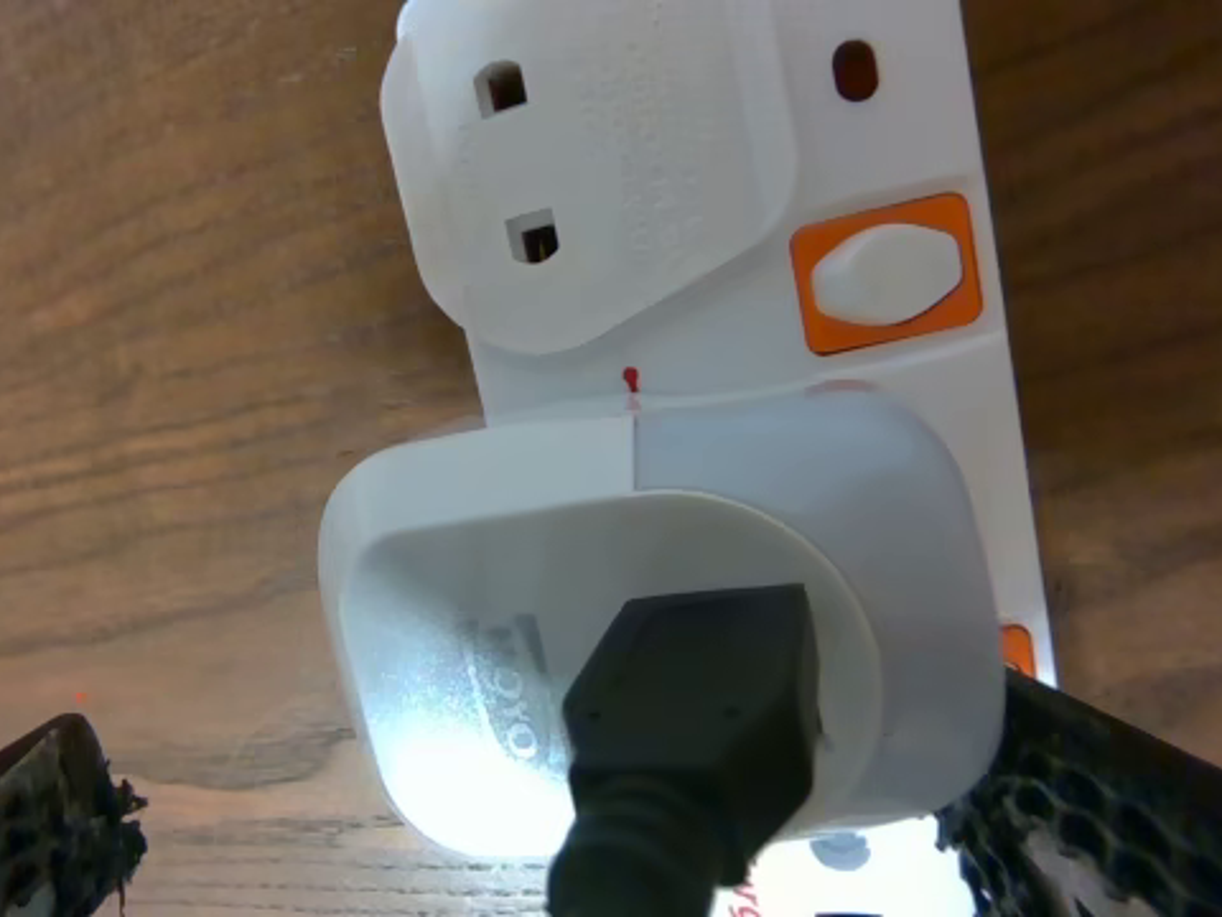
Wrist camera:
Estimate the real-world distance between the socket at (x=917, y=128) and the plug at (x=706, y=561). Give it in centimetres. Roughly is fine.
6cm

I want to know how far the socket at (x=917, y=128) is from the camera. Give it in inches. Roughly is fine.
4in

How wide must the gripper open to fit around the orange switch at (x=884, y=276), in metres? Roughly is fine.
0.02m

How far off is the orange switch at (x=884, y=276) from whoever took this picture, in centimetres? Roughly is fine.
10cm

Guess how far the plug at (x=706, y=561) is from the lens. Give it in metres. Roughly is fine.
0.07m

